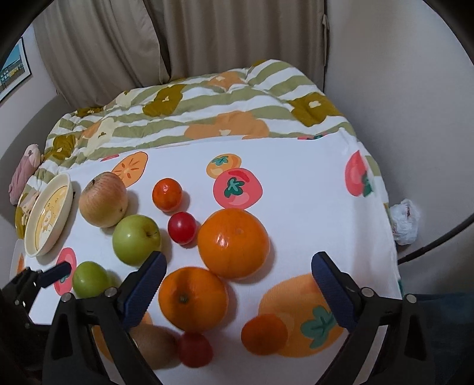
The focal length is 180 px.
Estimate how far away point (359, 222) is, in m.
0.157
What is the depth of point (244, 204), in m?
0.204
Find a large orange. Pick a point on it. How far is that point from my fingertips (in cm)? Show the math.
Where the fingertips would meet: at (238, 252), depth ~ 12.9 cm
Large orange: at (233, 240), depth ~ 13.2 cm
Ahead = object depth - fingertip depth = 13.2 - 12.9 = 0.3 cm
Right of the fingertips ~ -0.4 cm
Down from the fingertips ~ -0.9 cm
Total distance = sqrt(ahead**2 + right**2 + down**2) = sqrt(0.3**2 + (-0.4)**2 + (-0.9)**2) = 1.0 cm
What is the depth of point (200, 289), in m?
0.119
